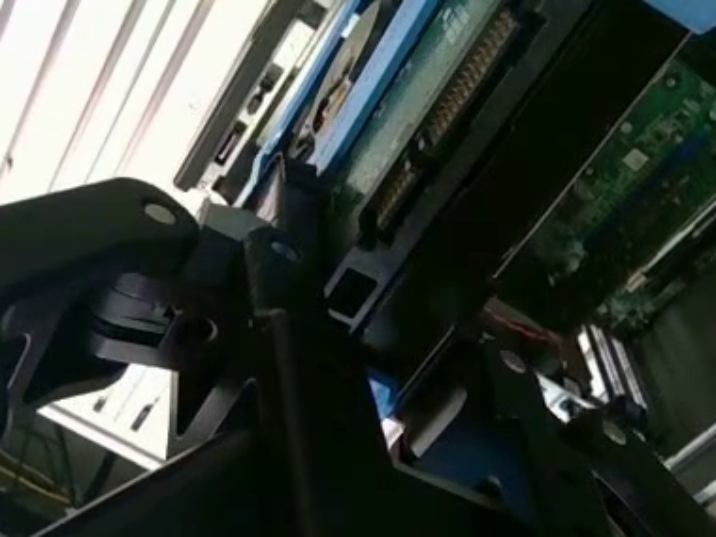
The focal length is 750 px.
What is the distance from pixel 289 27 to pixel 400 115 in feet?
0.719

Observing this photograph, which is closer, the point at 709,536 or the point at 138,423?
the point at 709,536

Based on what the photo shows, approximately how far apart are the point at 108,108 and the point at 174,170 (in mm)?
66

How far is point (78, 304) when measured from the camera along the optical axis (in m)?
0.098

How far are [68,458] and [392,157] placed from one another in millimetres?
1855

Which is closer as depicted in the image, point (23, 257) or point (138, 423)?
point (23, 257)

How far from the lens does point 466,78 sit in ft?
0.391

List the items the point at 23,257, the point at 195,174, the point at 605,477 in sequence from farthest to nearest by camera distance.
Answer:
1. the point at 195,174
2. the point at 605,477
3. the point at 23,257

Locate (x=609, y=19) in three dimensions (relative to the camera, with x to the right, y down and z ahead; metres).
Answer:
(0.037, -0.036, 0.111)

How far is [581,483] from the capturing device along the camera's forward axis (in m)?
0.095

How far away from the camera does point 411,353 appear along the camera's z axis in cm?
13.3

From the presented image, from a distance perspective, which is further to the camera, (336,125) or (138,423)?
(138,423)

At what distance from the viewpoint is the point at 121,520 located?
0.066 m

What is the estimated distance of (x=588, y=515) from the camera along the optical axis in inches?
3.54

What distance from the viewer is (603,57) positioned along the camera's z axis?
0.373 ft

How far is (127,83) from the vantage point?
0.533 meters

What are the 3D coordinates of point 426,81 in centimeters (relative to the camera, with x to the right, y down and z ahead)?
(1.2, -3.3, 13.5)

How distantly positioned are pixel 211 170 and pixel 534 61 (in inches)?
11.16

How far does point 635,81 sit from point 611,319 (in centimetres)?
49.9

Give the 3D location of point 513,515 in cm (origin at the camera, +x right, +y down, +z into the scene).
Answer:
(1.9, 3.0, 9.2)

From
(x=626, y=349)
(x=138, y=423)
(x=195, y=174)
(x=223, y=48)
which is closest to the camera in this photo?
(x=195, y=174)

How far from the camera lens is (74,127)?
553mm

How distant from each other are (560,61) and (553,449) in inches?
2.24
